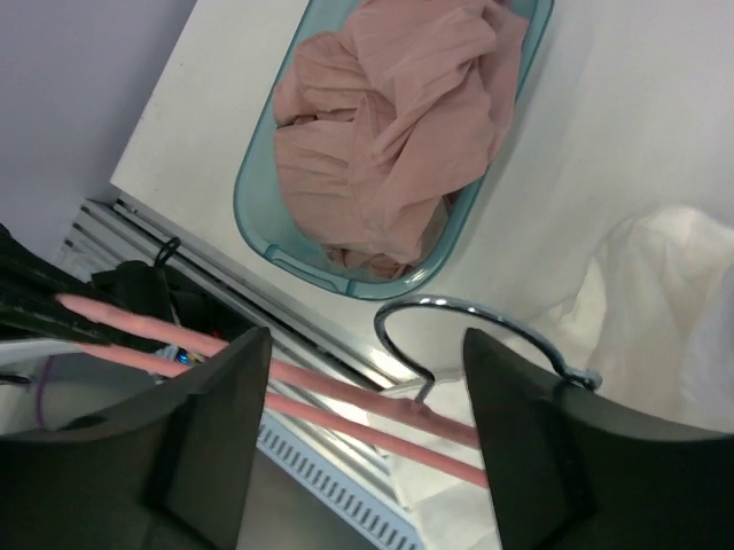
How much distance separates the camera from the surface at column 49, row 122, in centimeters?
Its depth is about 61.5 centimeters.

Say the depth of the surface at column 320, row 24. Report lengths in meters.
0.482 meters or so.

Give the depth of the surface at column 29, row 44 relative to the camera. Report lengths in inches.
I'd say 22.0 inches.

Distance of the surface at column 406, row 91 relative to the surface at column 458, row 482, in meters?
Best guess: 0.354 meters.

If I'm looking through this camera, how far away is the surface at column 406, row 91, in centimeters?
It's about 32.0 centimeters away.

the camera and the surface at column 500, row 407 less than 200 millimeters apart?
Yes

